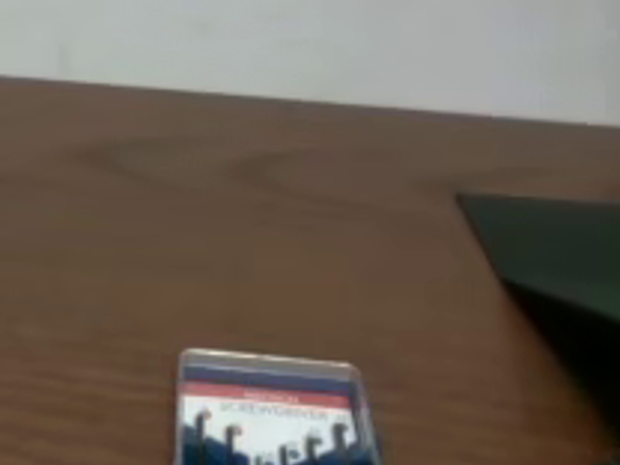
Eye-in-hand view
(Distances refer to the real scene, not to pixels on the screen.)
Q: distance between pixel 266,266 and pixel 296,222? approx. 0.047m
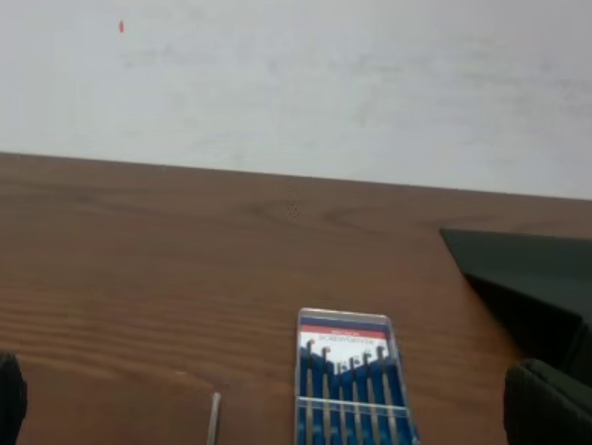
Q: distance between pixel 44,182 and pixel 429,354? approx. 0.459m
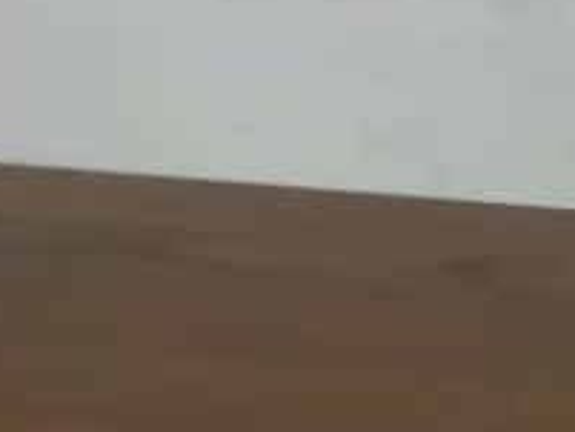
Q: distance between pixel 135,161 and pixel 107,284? approx. 0.156m
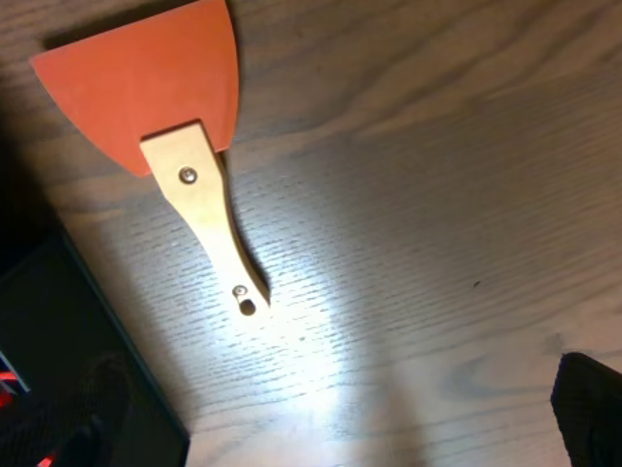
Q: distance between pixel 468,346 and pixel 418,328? approx. 0.043m
